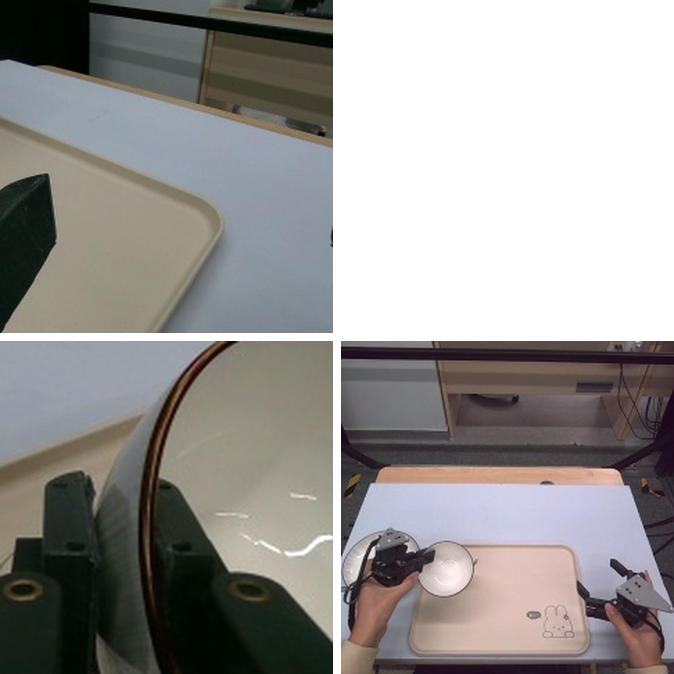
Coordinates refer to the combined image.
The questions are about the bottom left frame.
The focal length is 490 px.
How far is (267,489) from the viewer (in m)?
0.138

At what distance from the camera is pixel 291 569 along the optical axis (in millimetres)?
149

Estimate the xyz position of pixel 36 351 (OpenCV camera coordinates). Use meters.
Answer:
(-0.075, -0.092, 0.272)

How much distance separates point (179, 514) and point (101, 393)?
20.0 centimetres

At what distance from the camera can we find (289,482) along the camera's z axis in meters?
0.135

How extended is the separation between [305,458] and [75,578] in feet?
0.257

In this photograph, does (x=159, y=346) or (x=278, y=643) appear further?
(x=159, y=346)

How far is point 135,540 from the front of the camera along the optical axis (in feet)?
0.247

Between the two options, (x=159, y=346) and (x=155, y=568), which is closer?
(x=155, y=568)

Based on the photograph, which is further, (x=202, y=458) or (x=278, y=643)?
(x=202, y=458)

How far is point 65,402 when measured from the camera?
0.257 meters

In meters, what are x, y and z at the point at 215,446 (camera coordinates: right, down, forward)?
(0.012, -0.015, 0.128)

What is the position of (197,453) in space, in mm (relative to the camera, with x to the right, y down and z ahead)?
(7, -14, 128)

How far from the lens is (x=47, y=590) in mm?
66

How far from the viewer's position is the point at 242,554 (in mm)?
149

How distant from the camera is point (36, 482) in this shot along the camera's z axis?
0.719ft

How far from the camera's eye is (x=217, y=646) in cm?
6.7

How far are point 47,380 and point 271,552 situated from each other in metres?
0.170

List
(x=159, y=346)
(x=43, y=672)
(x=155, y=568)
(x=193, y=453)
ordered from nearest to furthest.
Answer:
(x=43, y=672), (x=155, y=568), (x=193, y=453), (x=159, y=346)

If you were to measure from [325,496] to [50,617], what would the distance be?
0.095 m

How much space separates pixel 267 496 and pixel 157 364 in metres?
0.182

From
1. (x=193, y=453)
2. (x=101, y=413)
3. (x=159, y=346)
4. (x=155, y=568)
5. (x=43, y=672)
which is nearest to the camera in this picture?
(x=43, y=672)
